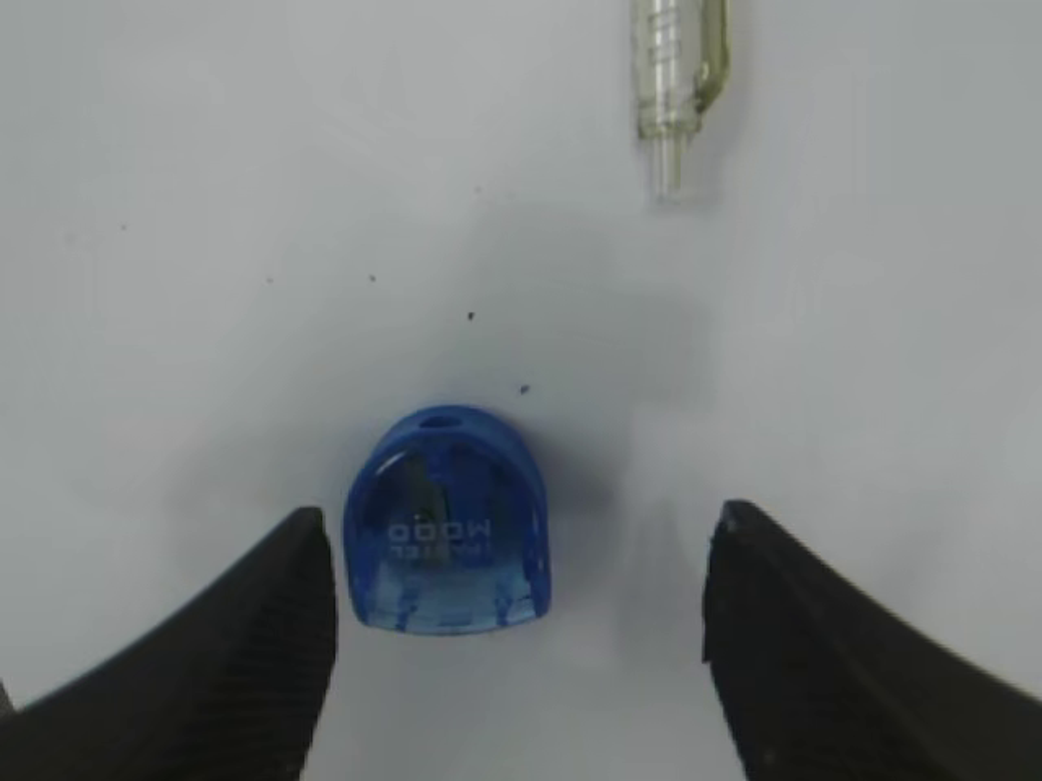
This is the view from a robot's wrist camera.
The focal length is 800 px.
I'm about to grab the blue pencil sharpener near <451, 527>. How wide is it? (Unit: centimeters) About 3.6 centimeters across.
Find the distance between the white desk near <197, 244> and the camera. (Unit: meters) The white desk near <197, 244> sits about 0.149 meters away.
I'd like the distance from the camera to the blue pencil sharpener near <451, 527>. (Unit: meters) It's roughly 0.138 meters from the lens.
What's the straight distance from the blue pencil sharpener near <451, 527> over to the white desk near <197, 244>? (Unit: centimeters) They're about 7.0 centimeters apart.
